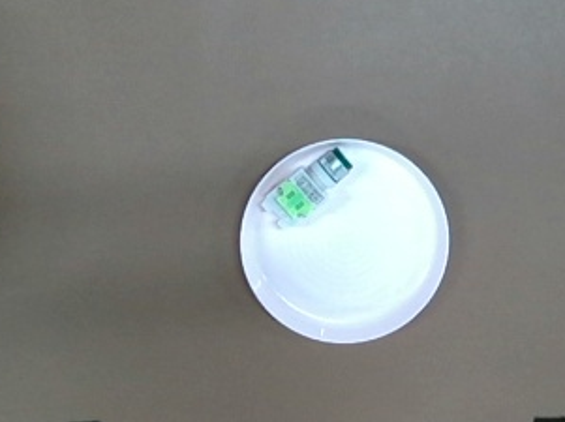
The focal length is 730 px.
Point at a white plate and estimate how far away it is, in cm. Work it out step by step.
Pixel: (348, 278)
Edges: (241, 241), (447, 241)
Apparent size = 447 - 241 = 206 px
True size ≈ 18.4 cm
Depth = focal length · true size / apparent size = 730 · 18.4 / 206 = 65.2 cm
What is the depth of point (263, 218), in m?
0.645
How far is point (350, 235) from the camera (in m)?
0.658
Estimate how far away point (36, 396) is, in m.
0.664
